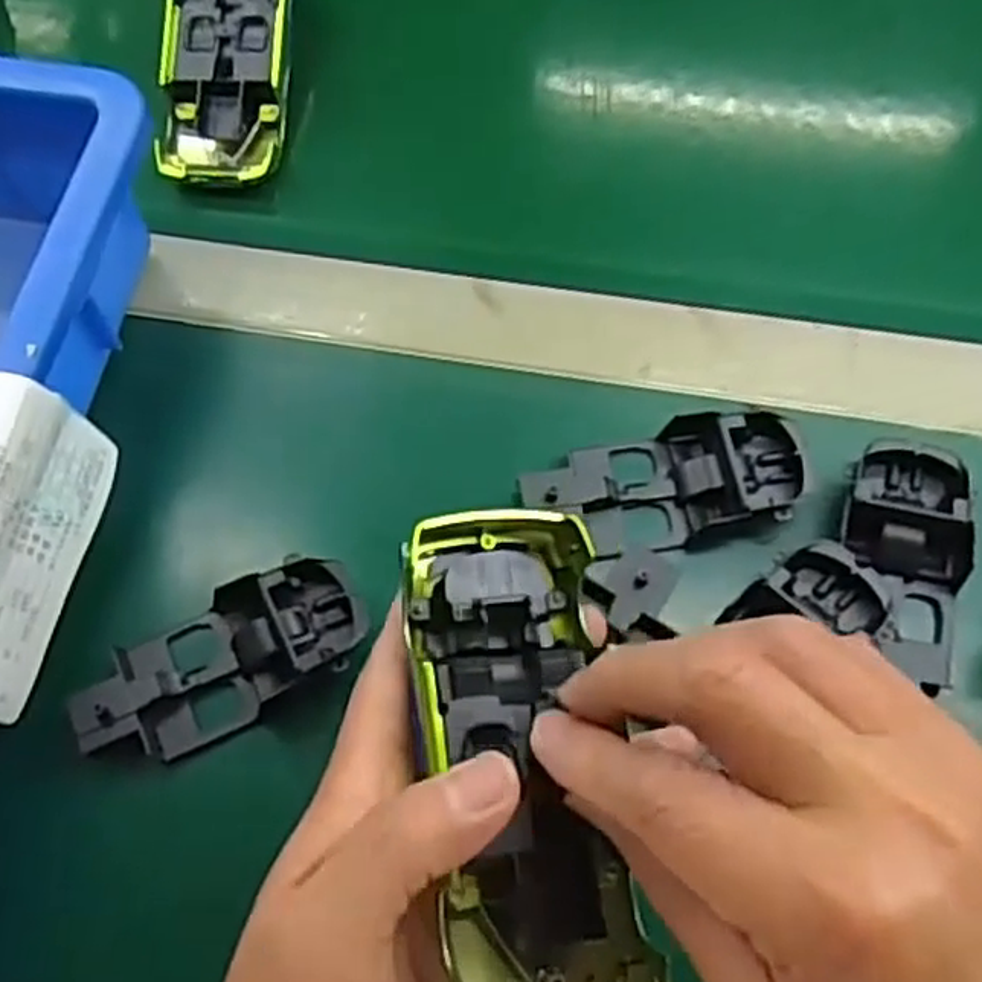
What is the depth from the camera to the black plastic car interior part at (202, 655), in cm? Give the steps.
Edge pixels: (79, 751), (347, 587)
Real size across the line of sight: about 10.7 cm
Size in the image = sqrt((347 - 79)^2 + (751 - 587)^2) = 314 px
Focal length: about 1000 px
Depth = focal length * real size / size in the image = 1000 * 10.7 / 314 = 34.1 cm
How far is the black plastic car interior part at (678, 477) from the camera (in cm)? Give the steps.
Edge pixels: (520, 504), (791, 428)
Real size across the line of sight: about 10.3 cm
Size in the image = sqrt((791 - 520)^2 + (504 - 428)^2) = 281 px
Depth = focal length * real size / size in the image = 1000 * 10.3 / 281 = 36.7 cm
